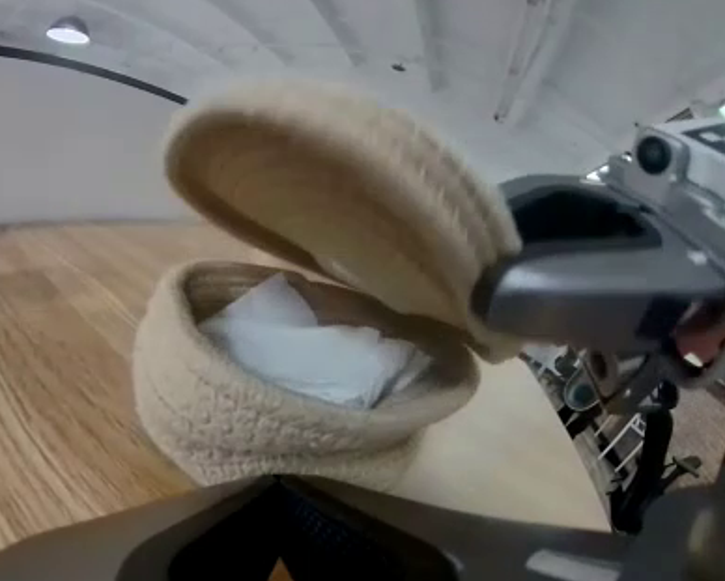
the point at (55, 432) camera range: 6.5 centimeters.
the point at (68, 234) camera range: 24.9 centimeters.
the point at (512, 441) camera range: 26.2 centimeters.
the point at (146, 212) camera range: 45.4 centimeters.
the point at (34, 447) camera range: 5.4 centimeters.
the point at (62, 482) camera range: 5.1 centimeters.
